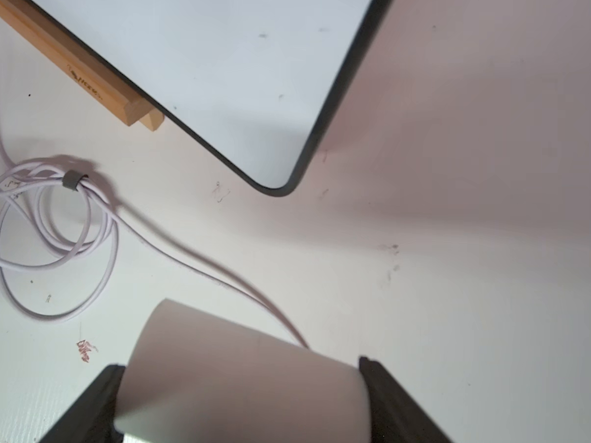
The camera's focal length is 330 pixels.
Comparing point 310,41 with point 120,231, the nearer to the camera is point 310,41.
The estimated depth of point 471,278 from the camera is 24.7 centimetres.
Point 307,244 appears at a camera distance of 24.9 centimetres.
